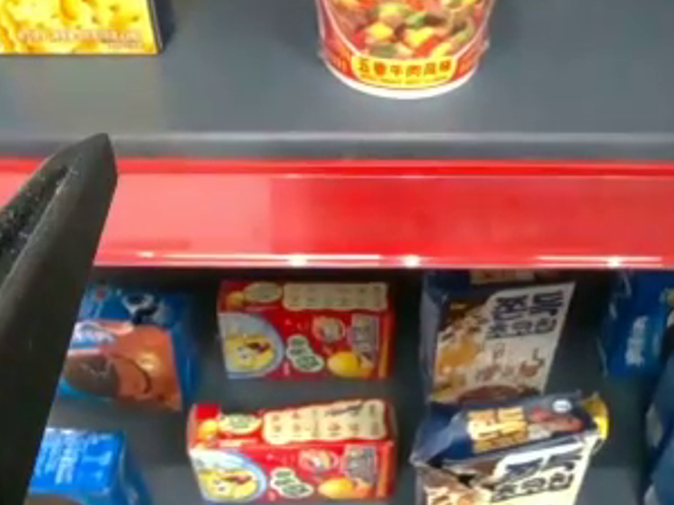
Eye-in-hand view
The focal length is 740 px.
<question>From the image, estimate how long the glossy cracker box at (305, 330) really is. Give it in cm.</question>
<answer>approximately 15 cm</answer>
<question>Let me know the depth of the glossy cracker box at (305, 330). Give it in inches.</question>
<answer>approximately 25 in</answer>
